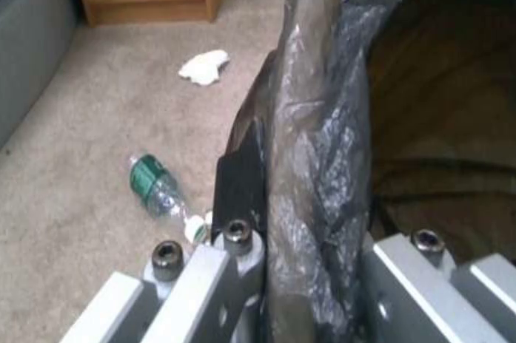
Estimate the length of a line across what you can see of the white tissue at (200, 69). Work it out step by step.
Physical span ≈ 9.3 cm
Edges: (194, 83), (211, 50)
Apparent span = √((211 - 194)² + (83 - 50)²) = 37 px
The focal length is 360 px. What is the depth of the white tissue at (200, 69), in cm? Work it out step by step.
Distance = focal length × physical span / apparent span = 360 × 9.3 / 37 = 90.5 cm
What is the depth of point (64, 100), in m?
0.854
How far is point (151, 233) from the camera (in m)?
0.584
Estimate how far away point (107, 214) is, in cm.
61.5
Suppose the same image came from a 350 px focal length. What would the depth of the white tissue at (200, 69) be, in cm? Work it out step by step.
Distance = focal length × physical span / apparent span = 350 × 9.3 / 37 = 88.0 cm
